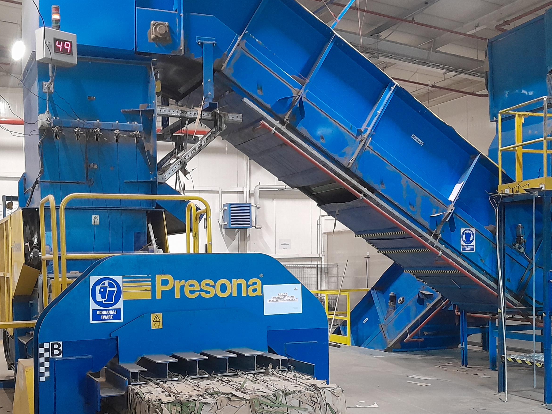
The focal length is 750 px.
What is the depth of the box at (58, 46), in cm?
715.0
